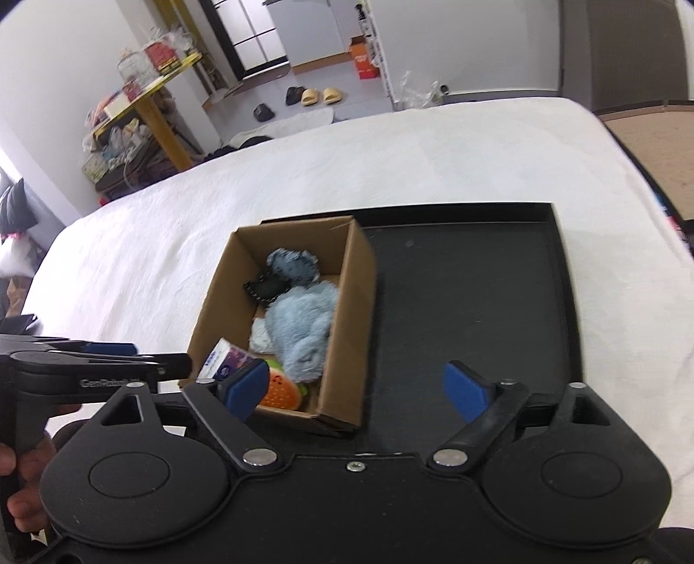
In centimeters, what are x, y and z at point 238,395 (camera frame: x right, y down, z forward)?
(-4.3, 3.9, 10.8)

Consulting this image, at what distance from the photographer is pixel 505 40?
3.527 ft

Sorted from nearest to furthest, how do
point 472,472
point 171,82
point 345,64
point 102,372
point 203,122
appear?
1. point 472,472
2. point 102,372
3. point 171,82
4. point 203,122
5. point 345,64

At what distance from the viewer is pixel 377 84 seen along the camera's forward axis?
1741 mm

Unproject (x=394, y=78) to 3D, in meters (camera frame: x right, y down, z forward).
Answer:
(0.180, -0.995, 1.315)

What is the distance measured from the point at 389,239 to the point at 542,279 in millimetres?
200

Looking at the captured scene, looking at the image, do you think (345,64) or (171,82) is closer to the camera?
(171,82)

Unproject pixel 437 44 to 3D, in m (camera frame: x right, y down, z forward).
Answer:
(0.375, -1.113, 1.152)

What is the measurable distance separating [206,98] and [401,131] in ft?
9.467

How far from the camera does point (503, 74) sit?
123.0 centimetres

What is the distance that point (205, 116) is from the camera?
1623mm

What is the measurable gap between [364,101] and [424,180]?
1.464 metres

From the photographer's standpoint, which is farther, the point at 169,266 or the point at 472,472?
the point at 169,266

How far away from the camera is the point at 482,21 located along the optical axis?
101.5cm

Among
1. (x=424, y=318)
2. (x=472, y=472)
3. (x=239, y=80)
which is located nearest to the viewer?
(x=472, y=472)

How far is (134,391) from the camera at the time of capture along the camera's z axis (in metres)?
0.075

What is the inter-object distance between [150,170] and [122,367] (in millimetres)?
1572

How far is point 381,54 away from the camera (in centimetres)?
125.2

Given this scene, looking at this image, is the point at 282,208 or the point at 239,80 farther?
the point at 239,80

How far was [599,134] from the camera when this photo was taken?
42.7 centimetres

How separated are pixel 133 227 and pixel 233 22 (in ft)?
9.186

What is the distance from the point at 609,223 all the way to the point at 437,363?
312 mm

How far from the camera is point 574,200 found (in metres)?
0.376
